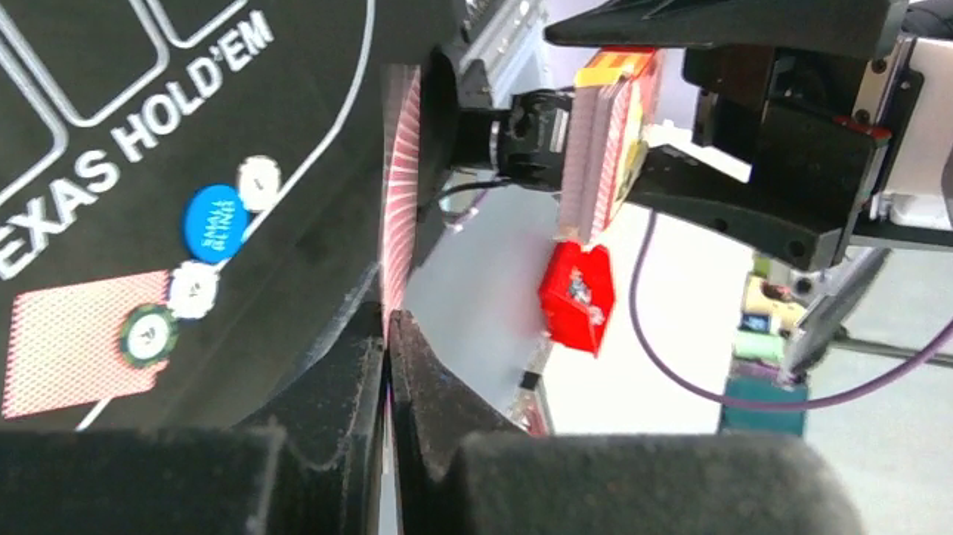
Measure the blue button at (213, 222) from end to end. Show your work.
Physical span: about 4.9 cm
Edges: (198, 192), (231, 256)
Span in the image = sqrt((231 - 198)^2 + (256 - 192)^2) = 72 px
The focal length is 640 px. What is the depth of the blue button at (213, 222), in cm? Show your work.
Depth = focal length * physical span / span in the image = 640 * 4.9 / 72 = 43.6 cm
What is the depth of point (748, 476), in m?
0.032
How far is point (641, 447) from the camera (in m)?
0.033
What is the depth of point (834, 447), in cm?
243.0
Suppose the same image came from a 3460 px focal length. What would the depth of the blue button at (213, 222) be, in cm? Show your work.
Depth = focal length * physical span / span in the image = 3460 * 4.9 / 72 = 235.5 cm
